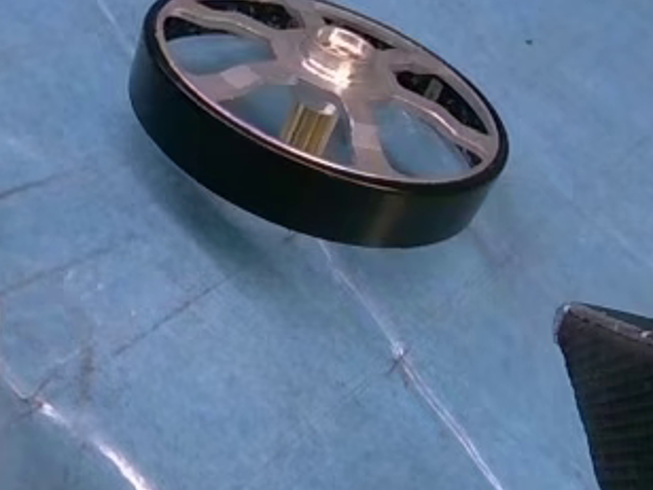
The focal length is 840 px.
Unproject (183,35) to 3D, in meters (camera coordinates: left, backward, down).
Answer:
(0.034, -0.196, -0.050)

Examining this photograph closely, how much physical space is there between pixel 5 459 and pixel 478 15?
0.195m

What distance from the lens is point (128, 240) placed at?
0.589 feet

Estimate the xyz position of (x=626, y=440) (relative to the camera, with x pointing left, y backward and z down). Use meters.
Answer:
(-0.031, -0.094, 0.020)

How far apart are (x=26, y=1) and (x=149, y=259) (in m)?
0.084

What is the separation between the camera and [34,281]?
16.7cm

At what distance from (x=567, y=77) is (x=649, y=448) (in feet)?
0.633

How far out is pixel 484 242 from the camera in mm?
216

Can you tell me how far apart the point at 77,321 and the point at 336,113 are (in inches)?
2.72

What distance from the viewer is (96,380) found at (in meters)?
0.159

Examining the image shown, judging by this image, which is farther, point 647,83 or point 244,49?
point 647,83

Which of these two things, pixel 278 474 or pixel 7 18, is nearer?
pixel 278 474

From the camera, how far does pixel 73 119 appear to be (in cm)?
19.4

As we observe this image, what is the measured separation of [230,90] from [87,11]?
2.86 inches

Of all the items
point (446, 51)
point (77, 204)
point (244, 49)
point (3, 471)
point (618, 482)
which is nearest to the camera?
point (618, 482)

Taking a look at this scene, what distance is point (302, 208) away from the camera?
162mm

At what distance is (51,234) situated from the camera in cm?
17.4

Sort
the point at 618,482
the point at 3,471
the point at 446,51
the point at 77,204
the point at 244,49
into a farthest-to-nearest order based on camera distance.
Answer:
1. the point at 446,51
2. the point at 244,49
3. the point at 77,204
4. the point at 3,471
5. the point at 618,482

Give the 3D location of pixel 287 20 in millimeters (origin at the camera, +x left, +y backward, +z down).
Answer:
(11, -224, -60)

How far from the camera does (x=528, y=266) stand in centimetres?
21.6

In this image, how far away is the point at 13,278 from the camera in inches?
6.51

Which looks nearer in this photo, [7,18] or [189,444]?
[189,444]

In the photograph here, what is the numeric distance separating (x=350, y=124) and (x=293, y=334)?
4.6 centimetres
